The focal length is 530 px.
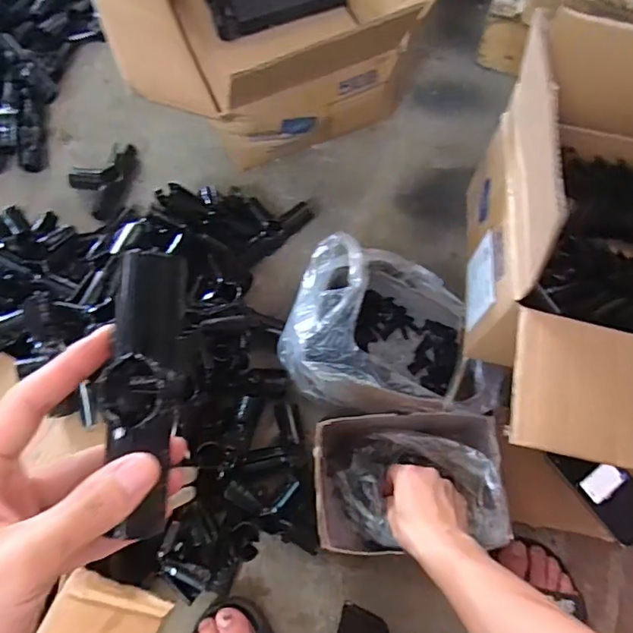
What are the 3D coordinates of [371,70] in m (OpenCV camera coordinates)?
(0.083, -0.372, 0.797)

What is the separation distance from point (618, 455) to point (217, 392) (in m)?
0.433

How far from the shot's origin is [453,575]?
18.30 inches

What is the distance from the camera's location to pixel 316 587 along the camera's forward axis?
63.1cm

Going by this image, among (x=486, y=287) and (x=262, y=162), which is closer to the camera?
(x=486, y=287)

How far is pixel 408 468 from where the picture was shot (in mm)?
593

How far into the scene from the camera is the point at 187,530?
1.949 feet

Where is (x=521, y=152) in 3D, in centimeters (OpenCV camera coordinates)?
(22.8, -18.2, 58.7)

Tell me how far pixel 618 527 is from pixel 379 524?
0.305 meters

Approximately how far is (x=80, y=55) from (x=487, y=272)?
81.0cm

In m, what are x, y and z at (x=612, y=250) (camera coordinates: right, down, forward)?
(0.348, -0.077, 0.621)

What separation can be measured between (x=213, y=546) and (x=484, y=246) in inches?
19.10

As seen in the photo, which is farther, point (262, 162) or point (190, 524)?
point (262, 162)

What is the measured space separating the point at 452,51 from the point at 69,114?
69.6 centimetres

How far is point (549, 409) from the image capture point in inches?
19.38

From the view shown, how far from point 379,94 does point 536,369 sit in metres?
0.537

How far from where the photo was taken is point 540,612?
37.7 cm

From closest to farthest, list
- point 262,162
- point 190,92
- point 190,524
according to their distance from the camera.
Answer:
point 190,524 < point 190,92 < point 262,162

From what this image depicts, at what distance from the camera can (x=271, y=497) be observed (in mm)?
644

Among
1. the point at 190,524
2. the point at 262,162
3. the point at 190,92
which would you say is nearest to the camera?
the point at 190,524

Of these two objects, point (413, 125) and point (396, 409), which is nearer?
point (396, 409)

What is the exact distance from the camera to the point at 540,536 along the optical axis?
25.93 inches

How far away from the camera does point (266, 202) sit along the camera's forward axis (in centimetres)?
85.8
